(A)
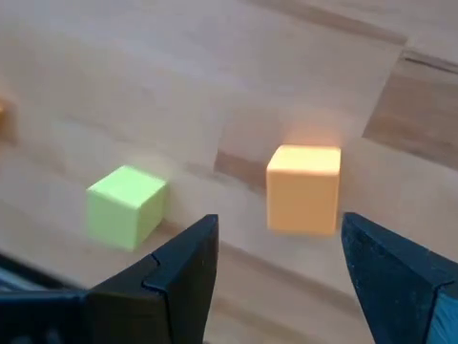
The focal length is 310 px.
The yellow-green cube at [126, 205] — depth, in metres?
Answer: 0.16
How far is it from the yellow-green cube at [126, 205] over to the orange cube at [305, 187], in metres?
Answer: 0.09
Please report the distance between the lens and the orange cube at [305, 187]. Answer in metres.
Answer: 0.13
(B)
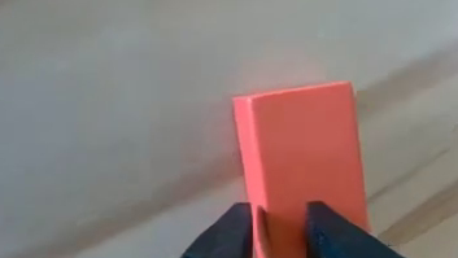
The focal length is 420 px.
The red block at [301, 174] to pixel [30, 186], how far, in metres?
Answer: 0.06
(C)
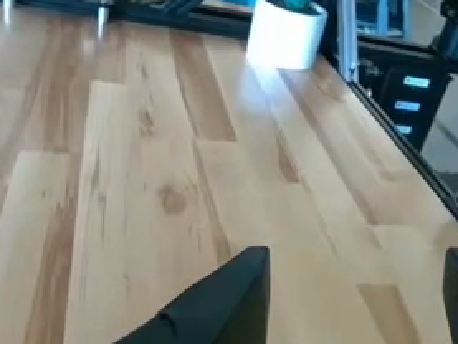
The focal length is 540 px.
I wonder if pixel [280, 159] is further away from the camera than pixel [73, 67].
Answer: Nope
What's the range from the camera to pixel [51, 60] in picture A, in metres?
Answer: 0.17
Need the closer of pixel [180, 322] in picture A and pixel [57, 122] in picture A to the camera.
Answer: pixel [180, 322] in picture A
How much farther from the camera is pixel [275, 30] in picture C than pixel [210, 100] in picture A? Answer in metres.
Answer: 0.54
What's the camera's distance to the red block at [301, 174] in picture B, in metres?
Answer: 0.10
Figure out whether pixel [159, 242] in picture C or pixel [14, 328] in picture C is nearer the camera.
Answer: pixel [14, 328] in picture C
